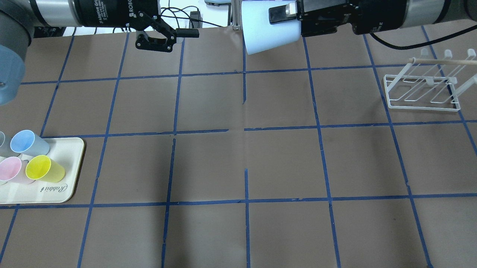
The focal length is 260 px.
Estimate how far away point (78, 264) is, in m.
0.74
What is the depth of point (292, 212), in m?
0.77
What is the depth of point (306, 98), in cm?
92.1
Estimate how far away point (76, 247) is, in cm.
75.7
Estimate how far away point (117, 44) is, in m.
1.07
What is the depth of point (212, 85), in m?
0.97
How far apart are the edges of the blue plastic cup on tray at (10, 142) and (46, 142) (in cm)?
9.3
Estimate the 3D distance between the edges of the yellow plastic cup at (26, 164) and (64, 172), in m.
0.10
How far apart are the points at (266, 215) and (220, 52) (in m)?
0.64
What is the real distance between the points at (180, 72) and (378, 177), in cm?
77.5
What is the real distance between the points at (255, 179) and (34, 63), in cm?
101.8
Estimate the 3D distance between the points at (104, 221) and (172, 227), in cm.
20.7
